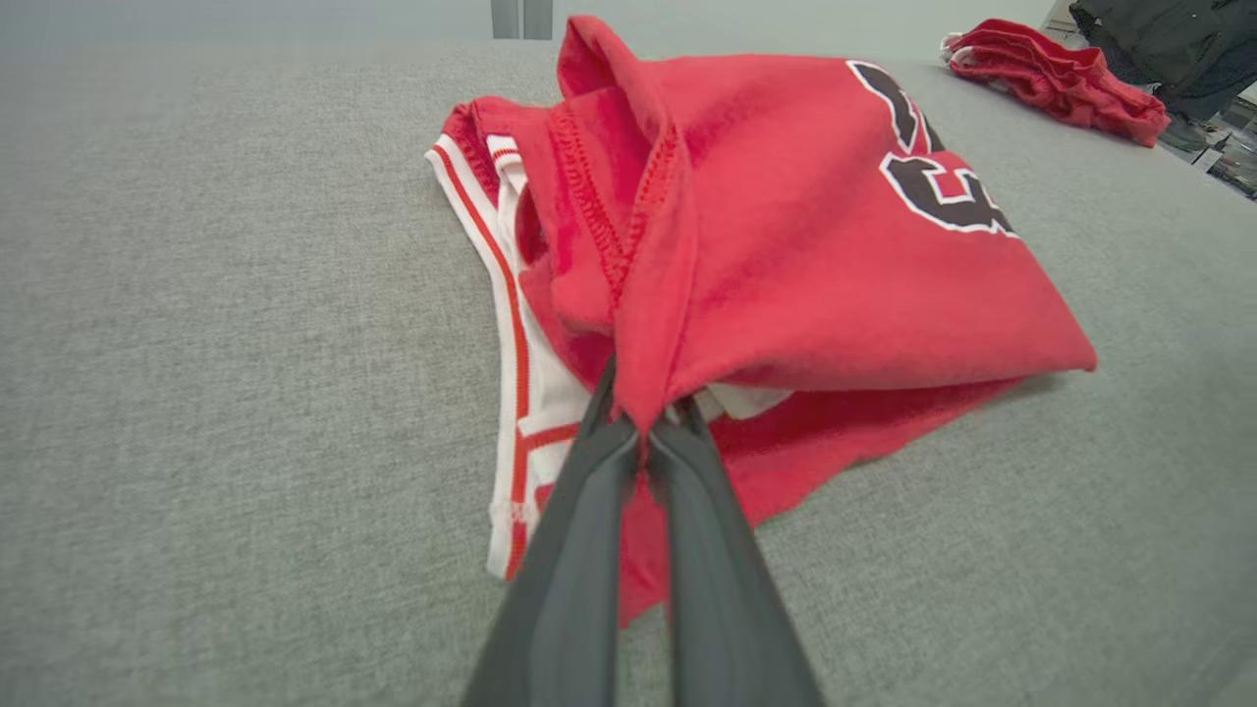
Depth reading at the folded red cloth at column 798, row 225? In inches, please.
about 5.4 inches
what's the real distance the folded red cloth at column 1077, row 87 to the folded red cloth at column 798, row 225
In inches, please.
about 16.3 inches
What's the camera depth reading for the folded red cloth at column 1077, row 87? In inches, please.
about 14.1 inches
